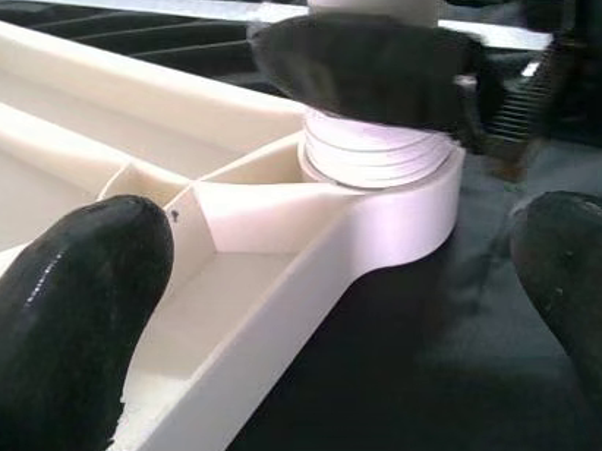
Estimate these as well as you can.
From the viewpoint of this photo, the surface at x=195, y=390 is 5.8 in away.
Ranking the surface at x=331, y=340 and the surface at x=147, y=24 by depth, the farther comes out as the surface at x=147, y=24.
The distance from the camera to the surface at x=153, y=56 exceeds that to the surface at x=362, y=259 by 5.1 in.
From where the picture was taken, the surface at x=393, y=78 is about 5.5 in away.
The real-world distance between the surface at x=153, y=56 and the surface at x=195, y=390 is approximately 9.1 in.
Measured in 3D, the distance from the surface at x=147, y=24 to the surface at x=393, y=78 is 10.2 in.
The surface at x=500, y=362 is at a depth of 6.8 in.
